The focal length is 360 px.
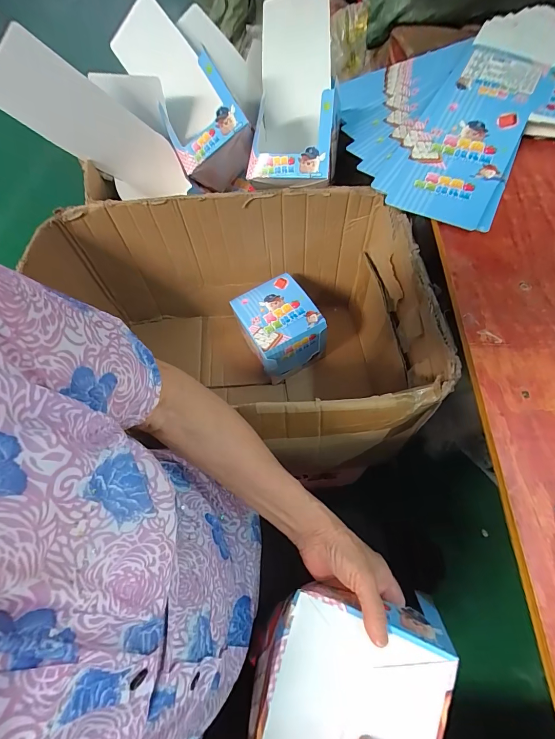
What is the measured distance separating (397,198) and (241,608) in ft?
1.93

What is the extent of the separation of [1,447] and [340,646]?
0.33 m

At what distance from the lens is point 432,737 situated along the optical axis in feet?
0.98

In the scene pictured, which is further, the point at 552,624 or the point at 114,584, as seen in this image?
the point at 552,624

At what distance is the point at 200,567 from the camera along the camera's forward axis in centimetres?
33.5

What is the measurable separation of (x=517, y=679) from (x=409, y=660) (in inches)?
30.25

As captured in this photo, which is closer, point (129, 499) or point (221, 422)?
point (129, 499)

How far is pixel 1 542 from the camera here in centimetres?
16.9

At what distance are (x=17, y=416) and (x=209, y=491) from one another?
0.888 feet

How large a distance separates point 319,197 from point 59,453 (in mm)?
618

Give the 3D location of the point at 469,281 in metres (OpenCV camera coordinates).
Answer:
(0.256, -0.119, 0.470)

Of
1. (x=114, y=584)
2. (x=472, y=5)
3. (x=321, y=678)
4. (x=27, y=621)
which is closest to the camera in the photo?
(x=27, y=621)

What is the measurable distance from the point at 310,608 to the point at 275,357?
451mm

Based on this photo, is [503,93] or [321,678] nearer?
[321,678]

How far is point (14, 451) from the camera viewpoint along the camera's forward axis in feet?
0.58

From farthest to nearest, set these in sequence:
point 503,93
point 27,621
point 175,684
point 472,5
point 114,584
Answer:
point 472,5, point 503,93, point 175,684, point 114,584, point 27,621

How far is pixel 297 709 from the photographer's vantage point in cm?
32.6

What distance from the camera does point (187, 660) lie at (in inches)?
11.49

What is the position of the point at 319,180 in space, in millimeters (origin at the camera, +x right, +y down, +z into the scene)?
(73, -327, 604)

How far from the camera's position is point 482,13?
0.81 m

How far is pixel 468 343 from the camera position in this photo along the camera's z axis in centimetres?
42.4

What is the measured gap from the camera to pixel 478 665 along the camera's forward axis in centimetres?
83.7

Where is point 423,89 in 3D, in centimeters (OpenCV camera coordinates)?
(27.8, -53.2, 66.0)
